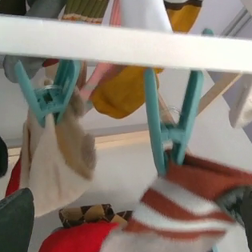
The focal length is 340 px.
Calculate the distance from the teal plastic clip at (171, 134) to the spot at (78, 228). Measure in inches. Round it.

13

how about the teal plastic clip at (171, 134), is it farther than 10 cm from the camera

Yes.

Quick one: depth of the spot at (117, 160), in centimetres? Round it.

72

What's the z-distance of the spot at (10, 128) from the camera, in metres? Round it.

0.65

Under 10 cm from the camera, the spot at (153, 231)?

No.

